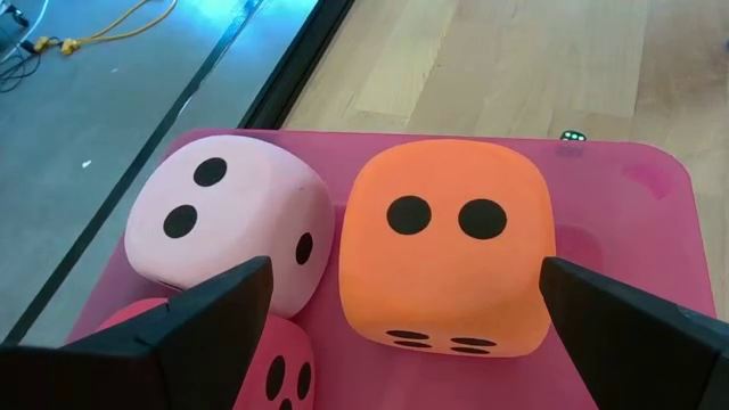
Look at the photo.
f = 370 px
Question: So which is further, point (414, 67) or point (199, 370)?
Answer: Point (414, 67)

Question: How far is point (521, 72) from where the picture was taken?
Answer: 11.3 inches

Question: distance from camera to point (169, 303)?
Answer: 3.0 inches

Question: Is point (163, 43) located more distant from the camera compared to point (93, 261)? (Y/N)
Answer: Y

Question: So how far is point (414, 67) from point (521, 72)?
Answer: 3.4 inches

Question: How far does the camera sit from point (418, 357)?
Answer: 7.9 inches

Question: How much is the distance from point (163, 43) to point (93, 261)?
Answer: 44.0 inches

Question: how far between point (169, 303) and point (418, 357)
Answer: 6.2 inches

